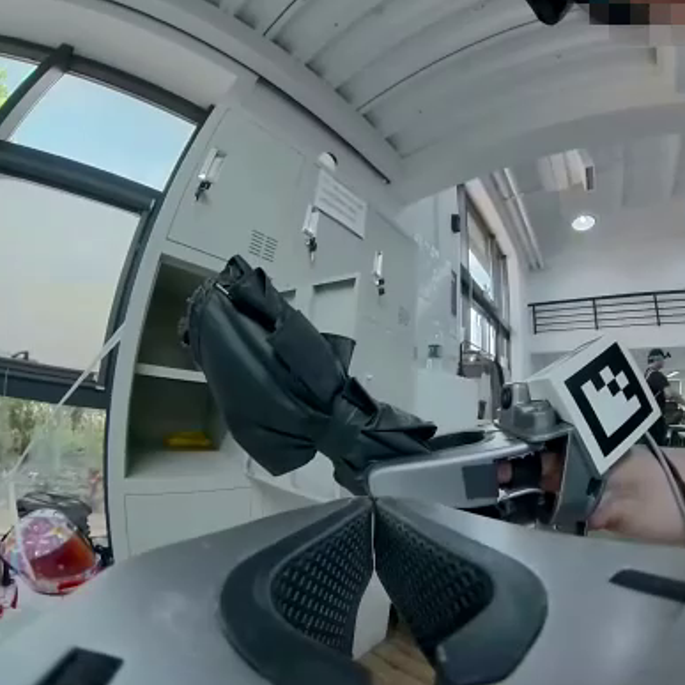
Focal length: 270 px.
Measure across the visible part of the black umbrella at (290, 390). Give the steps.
Physical size ~ 10.7 cm
Opposite edges: (237, 442), (346, 338)
Size in the image = sqrt((346 - 237)**2 + (442 - 338)**2) = 151 px
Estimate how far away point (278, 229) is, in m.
0.605
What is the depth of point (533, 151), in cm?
115.9
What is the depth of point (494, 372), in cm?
250.6
